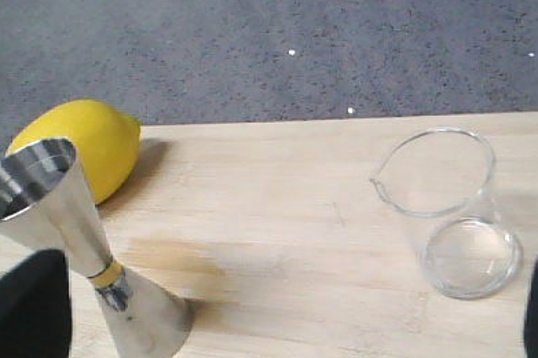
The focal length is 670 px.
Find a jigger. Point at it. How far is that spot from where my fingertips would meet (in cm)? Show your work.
Where the fingertips would meet: pixel (313, 293), depth ≈ 11.7 cm
Jigger: pixel (33, 200), depth ≈ 28.9 cm
Forward = object depth - fingertip depth = 28.9 - 11.7 = 17.2 cm
Right of the fingertips ≈ -11.8 cm
Down from the fingertips ≈ 0.7 cm
Straight-line distance = sqrt(forward^2 + right^2 + down^2) = sqrt(17.2^2 + (-11.8)^2 + 0.7^2) = 20.9 cm
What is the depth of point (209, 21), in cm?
62.8
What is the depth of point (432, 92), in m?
0.435
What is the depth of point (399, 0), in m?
0.535
